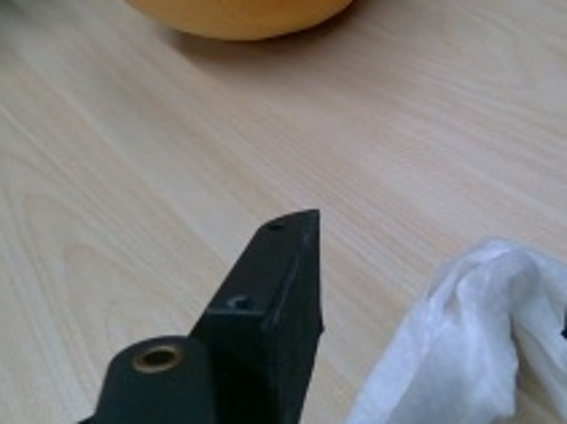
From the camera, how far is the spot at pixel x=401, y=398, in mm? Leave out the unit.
135
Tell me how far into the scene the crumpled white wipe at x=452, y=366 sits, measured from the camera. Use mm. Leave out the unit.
138
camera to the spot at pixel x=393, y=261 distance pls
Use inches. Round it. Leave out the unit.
7
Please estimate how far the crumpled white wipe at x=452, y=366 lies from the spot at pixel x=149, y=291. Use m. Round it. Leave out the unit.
0.11
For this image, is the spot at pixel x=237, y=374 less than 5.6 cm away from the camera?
Nope
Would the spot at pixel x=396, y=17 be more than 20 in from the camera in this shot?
Nope
